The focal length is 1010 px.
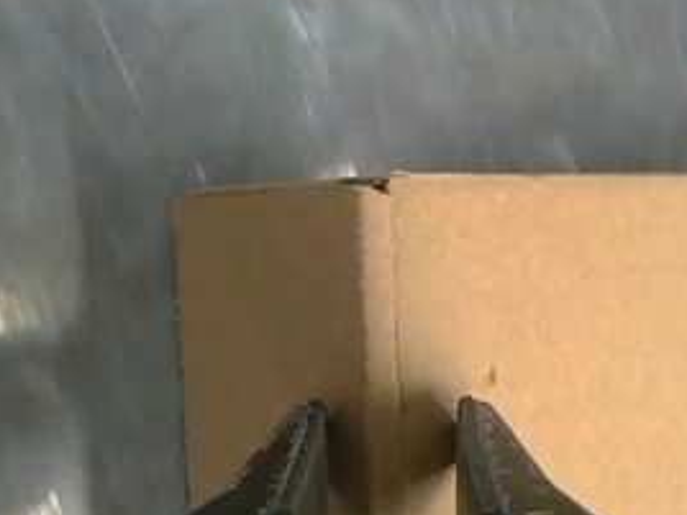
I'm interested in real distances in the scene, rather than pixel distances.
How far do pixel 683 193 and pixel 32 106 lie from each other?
11.5cm

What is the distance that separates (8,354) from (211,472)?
0.132 feet

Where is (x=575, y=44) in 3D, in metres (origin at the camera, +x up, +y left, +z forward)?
(0.052, -0.057, 0.247)

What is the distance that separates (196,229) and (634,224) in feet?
0.250

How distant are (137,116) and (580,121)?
0.117 m

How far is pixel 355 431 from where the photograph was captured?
0.140 meters

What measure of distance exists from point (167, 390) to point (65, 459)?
0.072ft

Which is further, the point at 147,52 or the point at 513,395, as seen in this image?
the point at 147,52

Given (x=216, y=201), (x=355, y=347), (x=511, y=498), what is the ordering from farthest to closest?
1. (x=216, y=201)
2. (x=355, y=347)
3. (x=511, y=498)

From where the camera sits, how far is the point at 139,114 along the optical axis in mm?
184

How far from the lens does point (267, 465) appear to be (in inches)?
4.66

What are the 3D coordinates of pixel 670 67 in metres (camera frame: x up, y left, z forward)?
(0.051, -0.089, 0.269)

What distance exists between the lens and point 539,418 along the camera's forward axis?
15.8 cm

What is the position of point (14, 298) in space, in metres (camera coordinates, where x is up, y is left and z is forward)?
(-0.007, 0.055, 0.172)

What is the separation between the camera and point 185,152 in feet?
0.620

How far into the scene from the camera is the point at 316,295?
0.147 meters

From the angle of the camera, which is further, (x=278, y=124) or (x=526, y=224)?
(x=278, y=124)

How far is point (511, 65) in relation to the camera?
0.235m

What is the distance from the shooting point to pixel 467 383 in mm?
149

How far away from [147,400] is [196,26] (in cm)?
7.0

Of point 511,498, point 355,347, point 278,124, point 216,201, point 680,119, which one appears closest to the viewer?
point 511,498

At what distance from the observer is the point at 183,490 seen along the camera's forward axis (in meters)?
0.190

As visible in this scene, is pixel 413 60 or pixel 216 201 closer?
pixel 216 201
